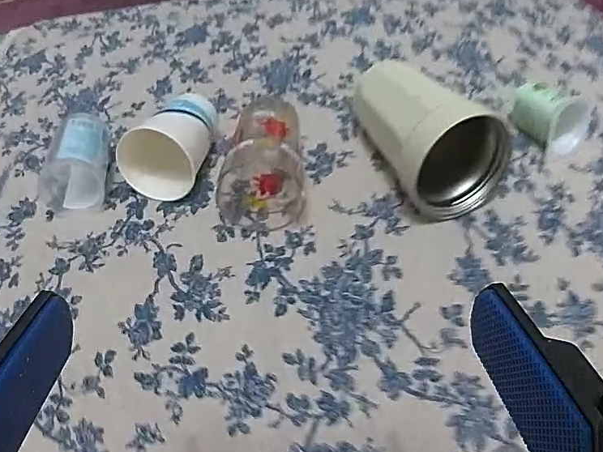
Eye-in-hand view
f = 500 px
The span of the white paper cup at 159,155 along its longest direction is 9.6 centimeters.
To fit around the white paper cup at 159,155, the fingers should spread 6.3 centimeters.
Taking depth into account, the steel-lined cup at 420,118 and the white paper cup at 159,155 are 20.6 centimeters apart.
